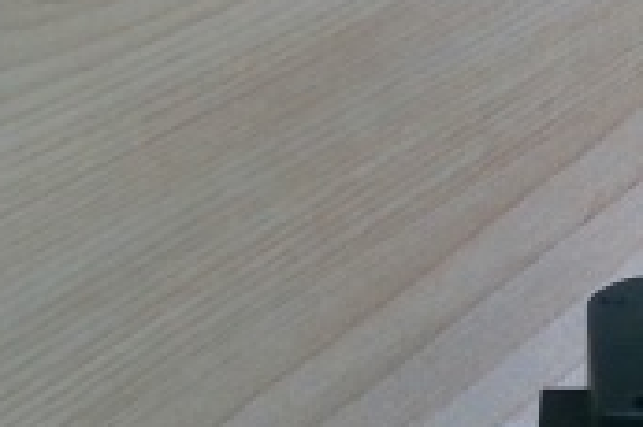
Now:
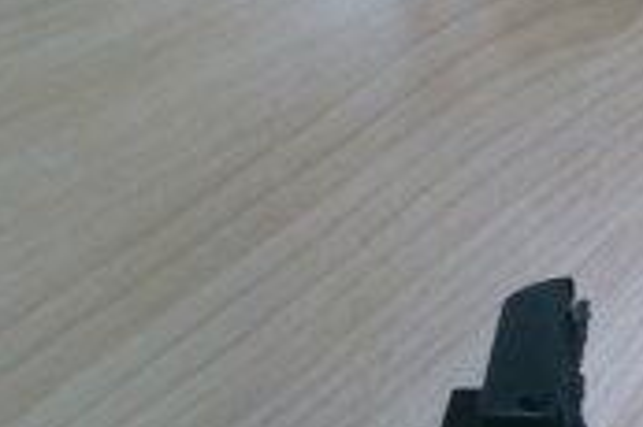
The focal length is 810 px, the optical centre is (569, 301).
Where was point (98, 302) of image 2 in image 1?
[317, 412]
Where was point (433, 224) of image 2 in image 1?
out of view
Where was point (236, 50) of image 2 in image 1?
[486, 25]
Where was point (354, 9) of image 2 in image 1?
out of view
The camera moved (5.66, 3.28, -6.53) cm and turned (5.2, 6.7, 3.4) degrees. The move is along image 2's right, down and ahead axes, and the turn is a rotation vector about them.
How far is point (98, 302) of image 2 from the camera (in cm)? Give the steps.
Same point in image 1: (317, 412)
Lens distortion: small
Corrected for the turn = (317, 412) rotated by (-5.2, -6.7, -3.4) degrees = (213, 514)
Shift in y = 514 - 302 = 212 px
Pixels from centre = 514 - 301 = 213 px
Depth = (focal length × move down - pixels from centre × move ahead) / shift = (810 × 3.28 - 213 × (-6.53)) / 212 = (2656.8 - (-1390.89)) / 212 = 4047.69 / 212 = 19.1 cm
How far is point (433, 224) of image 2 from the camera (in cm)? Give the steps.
Same point in image 1: out of view, so can't triangulate
Estimated depth ≈ 20.8 cm
